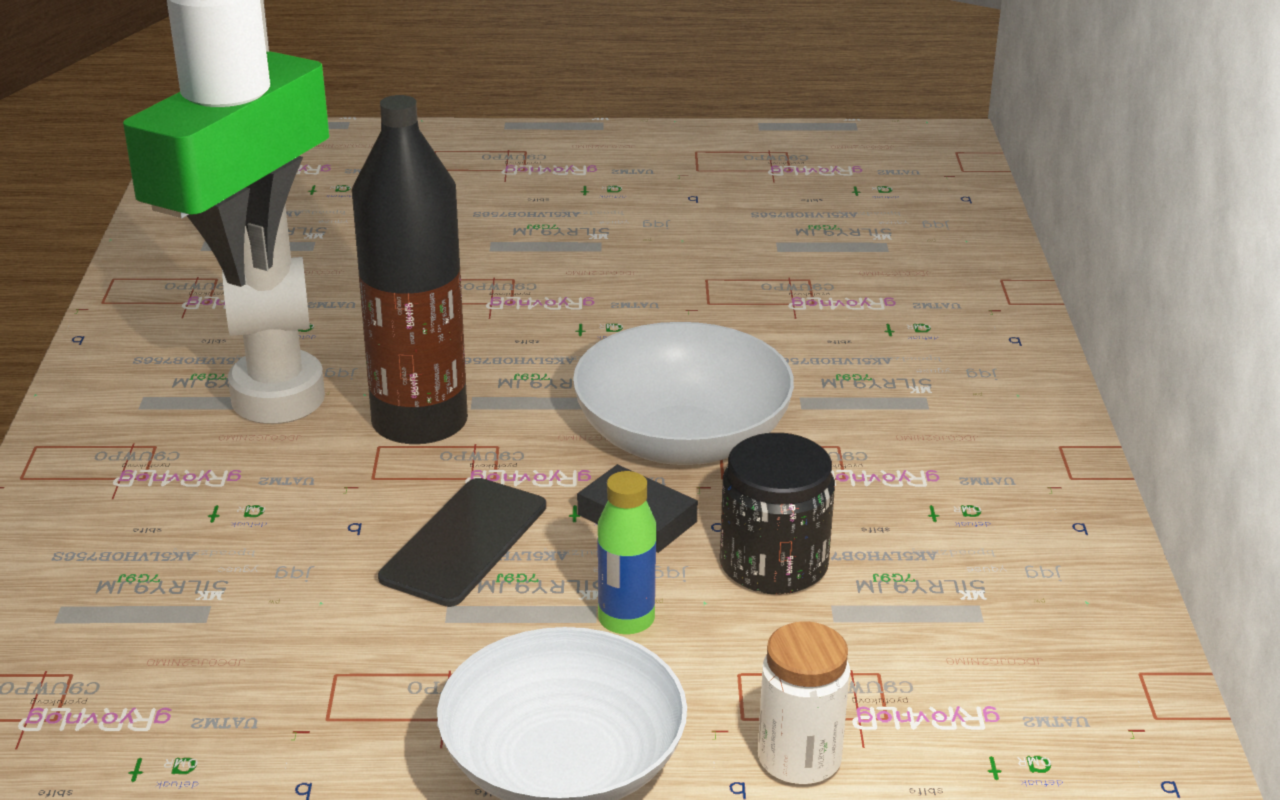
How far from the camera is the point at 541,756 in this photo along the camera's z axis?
1.331m

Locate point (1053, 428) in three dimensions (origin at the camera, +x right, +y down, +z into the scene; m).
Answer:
(0.376, 0.026, 1.697)

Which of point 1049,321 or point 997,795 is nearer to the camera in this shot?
point 997,795

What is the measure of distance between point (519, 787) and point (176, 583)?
0.370 meters

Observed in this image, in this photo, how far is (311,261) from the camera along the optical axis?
6.400ft

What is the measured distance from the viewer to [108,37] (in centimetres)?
464.0

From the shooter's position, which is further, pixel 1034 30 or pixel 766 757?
pixel 1034 30

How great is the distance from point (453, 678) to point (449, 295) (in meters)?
0.399

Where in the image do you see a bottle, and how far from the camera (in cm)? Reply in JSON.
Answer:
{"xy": [626, 556], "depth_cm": 140.9}

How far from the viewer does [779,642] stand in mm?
1280

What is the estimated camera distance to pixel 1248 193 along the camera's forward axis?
133.8 centimetres

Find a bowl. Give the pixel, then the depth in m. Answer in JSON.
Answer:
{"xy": [562, 715], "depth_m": 1.366}

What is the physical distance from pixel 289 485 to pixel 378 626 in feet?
0.697

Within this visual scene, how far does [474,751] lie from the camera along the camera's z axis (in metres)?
1.320

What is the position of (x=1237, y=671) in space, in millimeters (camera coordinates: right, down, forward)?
(436, 198, 1361)

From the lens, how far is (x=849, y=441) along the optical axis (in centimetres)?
167.7

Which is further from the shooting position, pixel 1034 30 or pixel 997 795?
pixel 1034 30

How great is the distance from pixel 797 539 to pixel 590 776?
26.5 centimetres

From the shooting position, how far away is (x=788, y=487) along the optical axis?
143.8 cm
